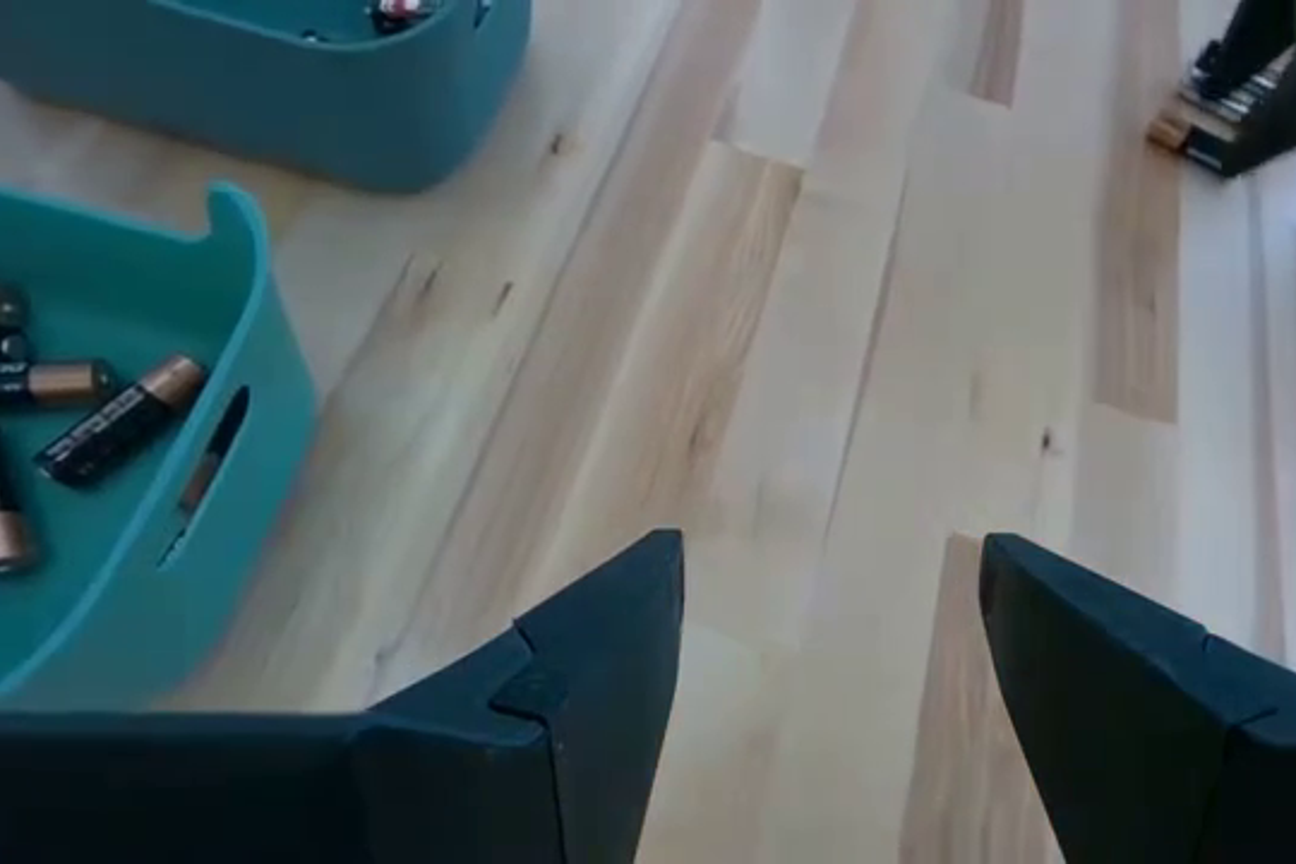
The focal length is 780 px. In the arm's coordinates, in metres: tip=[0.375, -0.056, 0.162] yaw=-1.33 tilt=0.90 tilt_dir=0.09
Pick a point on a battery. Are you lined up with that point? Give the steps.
Battery: pixel (128, 421)
Going straight down, the gripper lands at: (715, 752)
Gap right in the image ~ -0.184 m
Gap up in the image ~ 0.084 m
Image right, in the arm's axes = (cos(yaw), sin(yaw)) = (cos(-1.33), sin(-1.33)) = (0.238, -0.971)
Image up, in the arm's axes = (-sin(yaw), cos(yaw)) = (0.971, 0.238)
Move = gap right * image right + gap up * image up = -0.184 * (0.238, -0.971) + 0.084 * (0.971, 0.238) = (0.038, 0.199) m
Goal = tip + move = (0.375, -0.056) + (0.038, 0.199) = (0.413, 0.143) m
Length of the move = sqrt(0.038**2 + 0.199**2) = 0.203 m
Lined up (within 0.02 m)? 0.203 >= 0.02, so no
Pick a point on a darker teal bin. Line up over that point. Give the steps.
Darker teal bin: pixel (363, 106)
Going straight down, the gripper lands at: (715, 752)
Gap right in the image ~ -0.129 m
Gap up in the image ~ 0.181 m
Image right, in the arm's axes = (cos(yaw), sin(yaw)) = (cos(-1.33), sin(-1.33)) = (0.238, -0.971)
Image up, in the arm's axes = (-sin(yaw), cos(yaw)) = (0.971, 0.238)
Move = gap right * image right + gap up * image up = -0.129 * (0.238, -0.971) + 0.181 * (0.971, 0.238) = (0.145, 0.168) m
Goal = tip + move = (0.375, -0.056) + (0.145, 0.168) = (0.520, 0.112) m
Length of the move = sqrt(0.145**2 + 0.168**2) = 0.222 m
Already lined up (within 0.02 m)? 0.222 >= 0.02, so no
